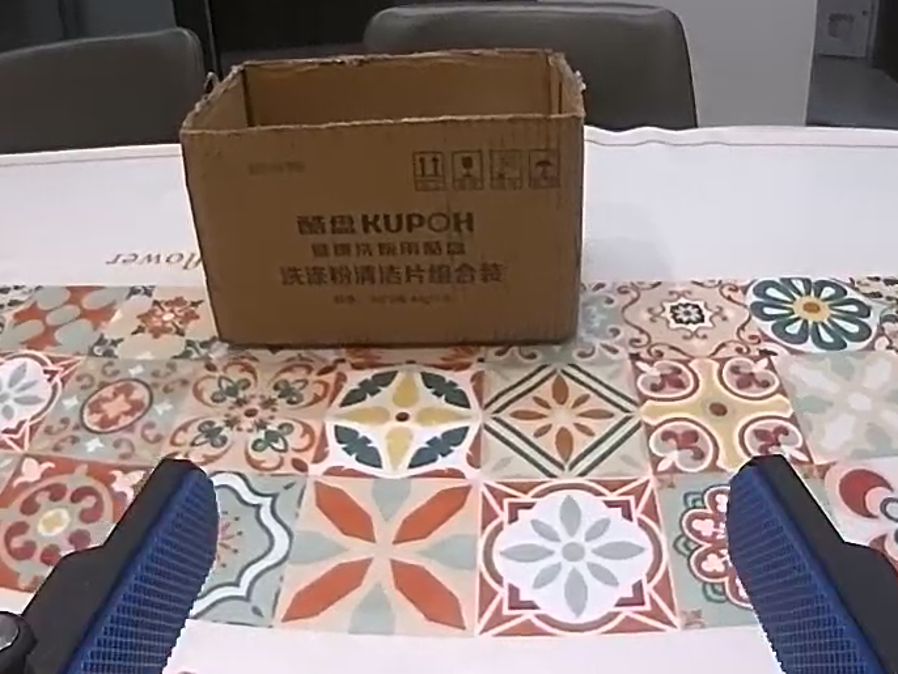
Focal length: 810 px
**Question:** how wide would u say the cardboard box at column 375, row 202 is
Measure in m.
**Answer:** 0.228 metres

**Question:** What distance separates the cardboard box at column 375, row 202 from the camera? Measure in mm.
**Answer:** 456 millimetres

